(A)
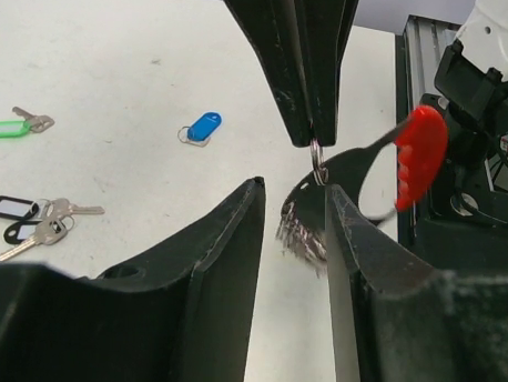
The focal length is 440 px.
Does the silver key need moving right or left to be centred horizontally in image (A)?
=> right
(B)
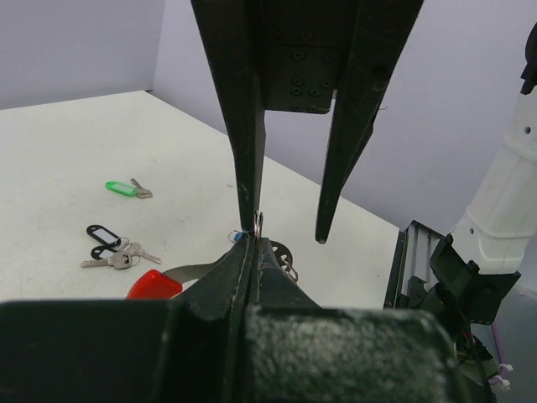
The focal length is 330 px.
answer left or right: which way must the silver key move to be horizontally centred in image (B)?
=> right
